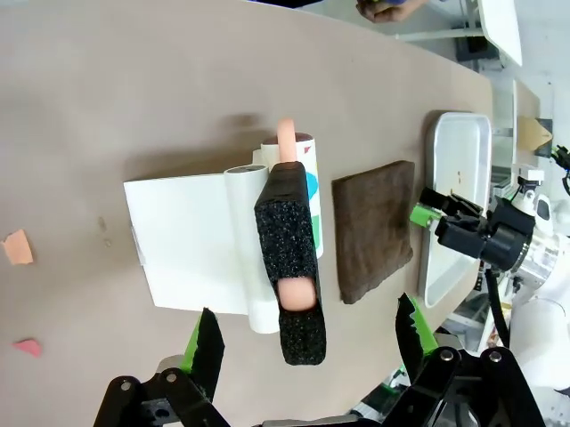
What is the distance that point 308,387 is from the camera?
1.328ft

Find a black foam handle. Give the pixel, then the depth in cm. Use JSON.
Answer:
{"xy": [289, 241], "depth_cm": 11.7}

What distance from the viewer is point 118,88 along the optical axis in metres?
0.187

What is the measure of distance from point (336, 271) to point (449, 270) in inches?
15.82

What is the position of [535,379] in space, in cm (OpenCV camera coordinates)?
(29.8, 18.1, 28.0)

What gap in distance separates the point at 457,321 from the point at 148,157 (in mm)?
2408

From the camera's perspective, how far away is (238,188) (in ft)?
0.566

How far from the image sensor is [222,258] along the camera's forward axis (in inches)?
8.13

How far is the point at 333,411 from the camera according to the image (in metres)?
0.470

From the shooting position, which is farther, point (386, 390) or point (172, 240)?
point (386, 390)

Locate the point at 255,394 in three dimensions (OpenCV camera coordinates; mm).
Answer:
(-42, 192, 342)

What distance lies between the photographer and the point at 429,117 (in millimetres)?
467

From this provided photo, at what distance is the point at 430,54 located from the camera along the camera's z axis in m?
0.442

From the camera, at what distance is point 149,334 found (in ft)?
0.798

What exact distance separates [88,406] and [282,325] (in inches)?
8.71

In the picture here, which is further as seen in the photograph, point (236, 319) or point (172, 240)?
point (236, 319)

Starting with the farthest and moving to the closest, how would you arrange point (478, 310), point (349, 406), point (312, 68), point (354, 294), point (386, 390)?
1. point (478, 310)
2. point (386, 390)
3. point (349, 406)
4. point (354, 294)
5. point (312, 68)
